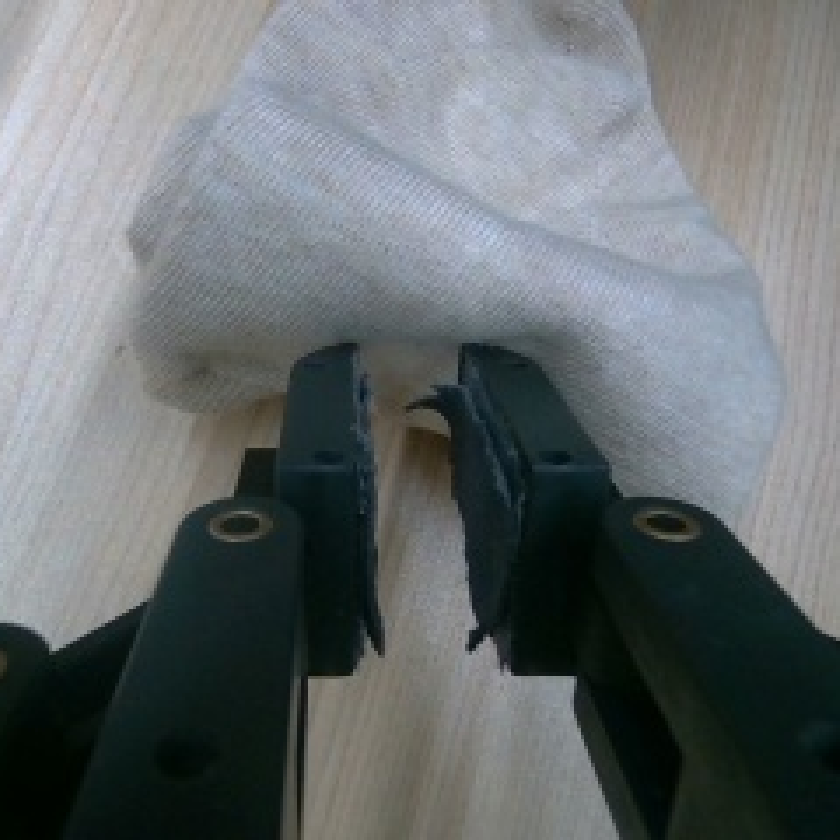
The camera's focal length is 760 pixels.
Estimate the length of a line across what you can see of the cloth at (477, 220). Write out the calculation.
Physical size ≈ 7.6 cm
Endpoints: (164, 156), (754, 277)
Size in the image = sqrt((754 - 164)^2 + (277 - 156)^2) = 602 px
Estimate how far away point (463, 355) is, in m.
0.091
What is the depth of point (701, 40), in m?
0.159
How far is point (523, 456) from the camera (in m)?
0.067
